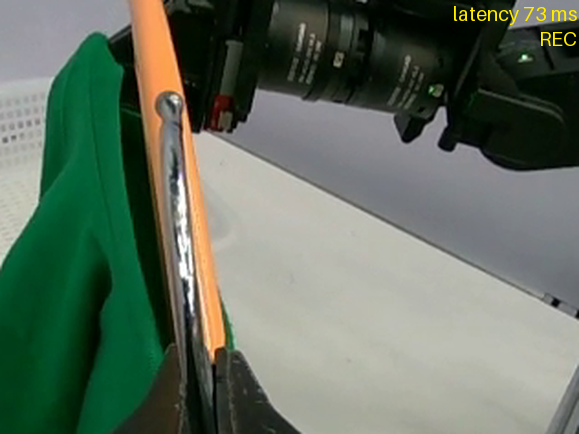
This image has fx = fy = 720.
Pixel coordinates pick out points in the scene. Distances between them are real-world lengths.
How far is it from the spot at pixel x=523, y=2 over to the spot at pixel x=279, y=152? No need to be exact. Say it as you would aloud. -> fifteen inches
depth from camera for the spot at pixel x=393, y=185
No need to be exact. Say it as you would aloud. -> thirty-eight inches
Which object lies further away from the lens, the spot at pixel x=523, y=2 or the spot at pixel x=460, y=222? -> the spot at pixel x=460, y=222
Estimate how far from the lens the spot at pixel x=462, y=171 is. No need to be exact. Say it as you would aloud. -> thirty-six inches
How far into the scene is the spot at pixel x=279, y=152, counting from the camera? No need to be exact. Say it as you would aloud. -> forty-one inches
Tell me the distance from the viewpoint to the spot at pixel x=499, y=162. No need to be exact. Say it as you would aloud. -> sixteen inches
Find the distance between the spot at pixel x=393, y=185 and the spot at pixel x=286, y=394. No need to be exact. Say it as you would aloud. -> sixteen inches
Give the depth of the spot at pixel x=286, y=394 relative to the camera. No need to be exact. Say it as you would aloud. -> twenty-six inches
